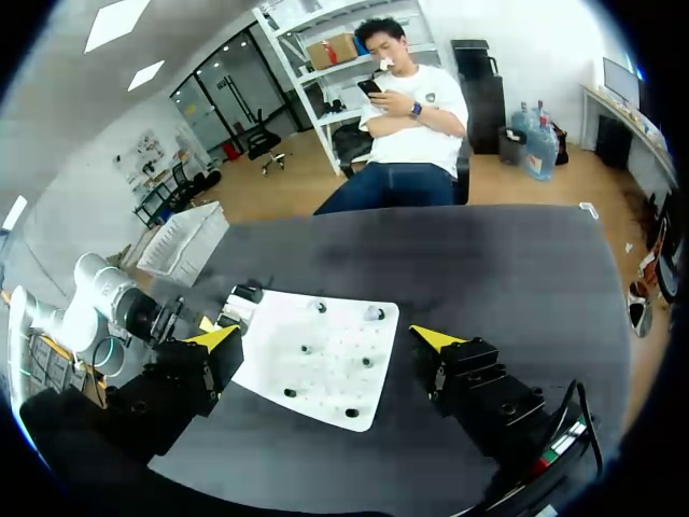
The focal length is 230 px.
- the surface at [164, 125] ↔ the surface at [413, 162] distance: 4.846 m.
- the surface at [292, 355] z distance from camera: 0.270 m.
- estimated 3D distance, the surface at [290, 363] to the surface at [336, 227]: 0.247 m.
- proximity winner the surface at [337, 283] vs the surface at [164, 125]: The surface at [337, 283].
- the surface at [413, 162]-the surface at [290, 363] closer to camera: The surface at [290, 363].
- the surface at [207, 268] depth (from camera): 0.502 m.
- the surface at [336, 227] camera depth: 0.415 m.
